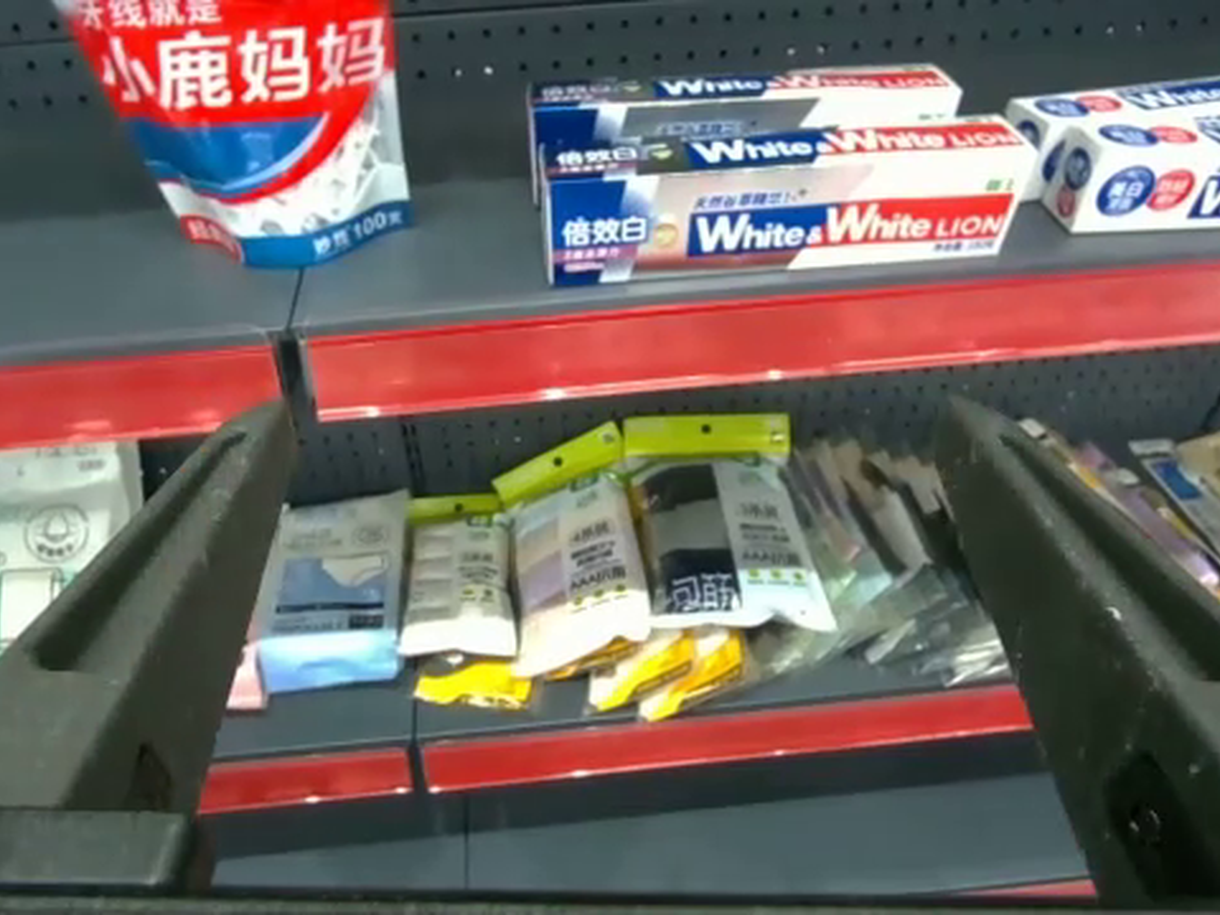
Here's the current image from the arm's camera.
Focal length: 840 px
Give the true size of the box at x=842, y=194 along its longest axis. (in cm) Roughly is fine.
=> 22 centimeters, roughly.
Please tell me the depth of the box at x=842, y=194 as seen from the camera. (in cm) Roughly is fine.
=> The camera is 38 centimeters from the box at x=842, y=194.
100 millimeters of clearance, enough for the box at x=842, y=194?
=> Yes
